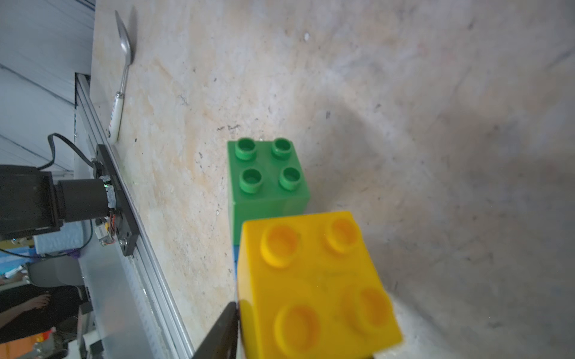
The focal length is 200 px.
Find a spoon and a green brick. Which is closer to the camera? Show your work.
Spoon: pixel (124, 40), depth ≈ 29.4 cm
Green brick: pixel (278, 178), depth ≈ 8.8 cm
Compare the depths: 8.8 < 29.4
Answer: green brick
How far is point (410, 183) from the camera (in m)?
0.126
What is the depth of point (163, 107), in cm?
24.8
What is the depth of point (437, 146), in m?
0.123
